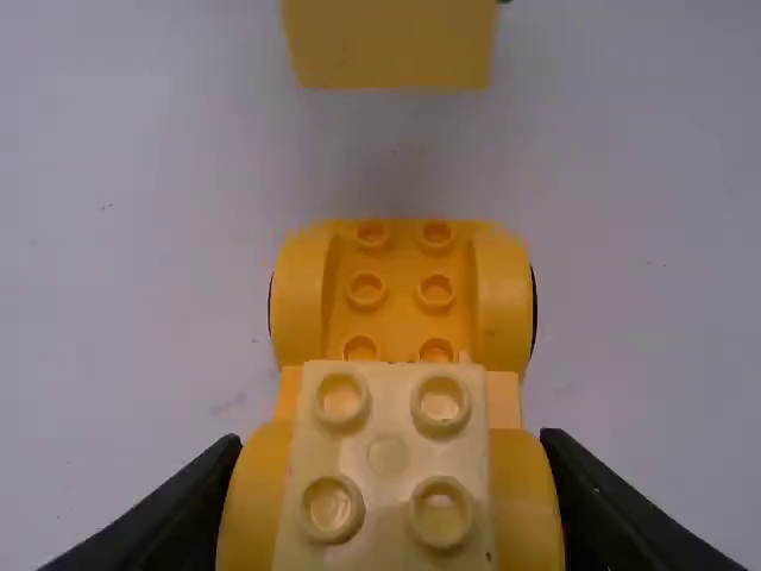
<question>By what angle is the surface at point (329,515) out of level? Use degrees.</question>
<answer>8°.</answer>
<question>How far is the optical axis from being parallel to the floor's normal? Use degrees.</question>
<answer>32°.</answer>
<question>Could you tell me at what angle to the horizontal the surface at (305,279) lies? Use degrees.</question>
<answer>11°.</answer>
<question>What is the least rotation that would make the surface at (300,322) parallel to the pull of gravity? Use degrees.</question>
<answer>55°.</answer>
